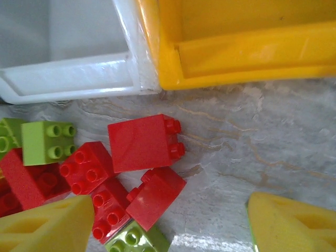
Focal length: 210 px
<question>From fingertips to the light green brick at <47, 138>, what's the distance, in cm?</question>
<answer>Something like 10.8cm.</answer>
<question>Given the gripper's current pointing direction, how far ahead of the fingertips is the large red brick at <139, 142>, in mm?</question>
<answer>42mm along the approach axis.</answer>
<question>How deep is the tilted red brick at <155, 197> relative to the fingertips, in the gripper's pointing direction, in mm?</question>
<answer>About 25mm along the axis.</answer>
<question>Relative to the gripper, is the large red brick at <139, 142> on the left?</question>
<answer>Yes.</answer>
